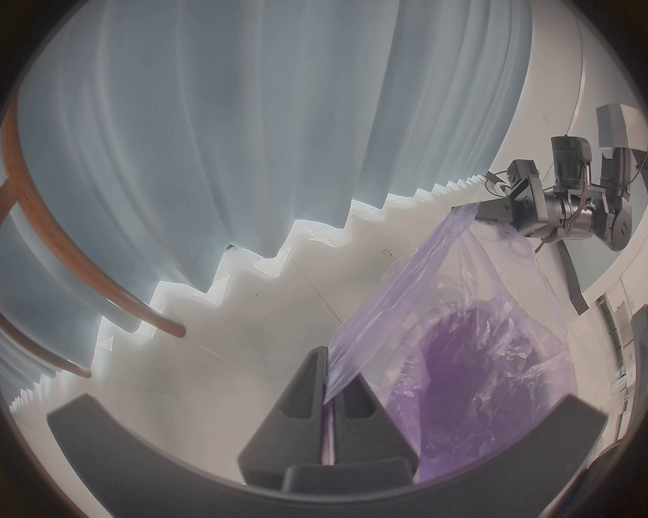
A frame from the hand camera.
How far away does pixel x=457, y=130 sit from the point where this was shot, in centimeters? 51.9 centimeters
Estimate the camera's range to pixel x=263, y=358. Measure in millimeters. 293 millimeters
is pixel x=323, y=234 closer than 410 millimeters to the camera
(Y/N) N
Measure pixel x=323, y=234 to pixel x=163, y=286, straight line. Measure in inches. 18.3 inches
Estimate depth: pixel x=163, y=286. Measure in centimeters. 34.8 centimeters
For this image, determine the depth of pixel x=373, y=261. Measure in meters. 0.468 meters
